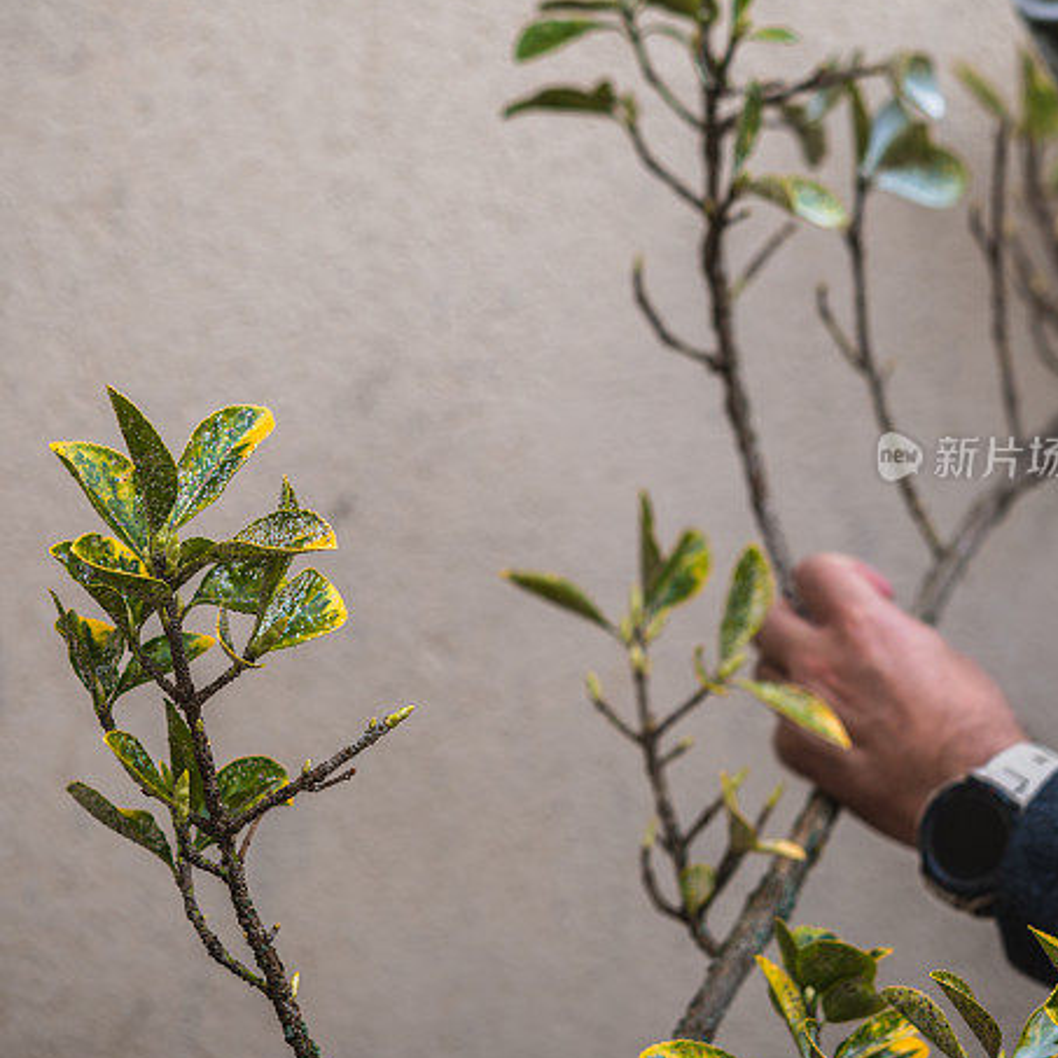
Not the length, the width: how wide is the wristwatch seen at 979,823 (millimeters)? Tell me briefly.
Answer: 35 mm
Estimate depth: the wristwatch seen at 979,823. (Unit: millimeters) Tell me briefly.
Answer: Close to 693 mm.
